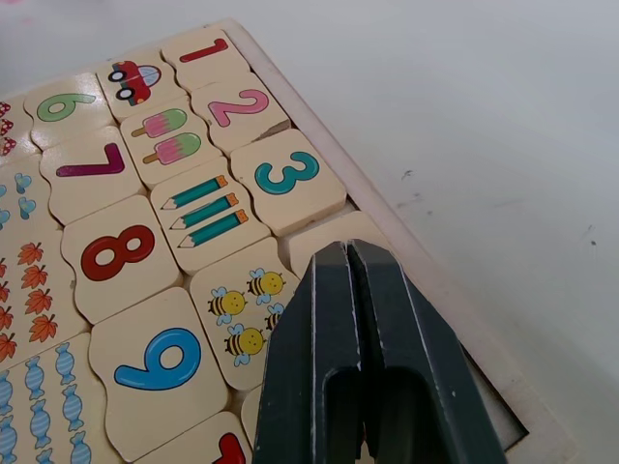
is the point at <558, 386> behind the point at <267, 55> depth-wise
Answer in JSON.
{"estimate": false}
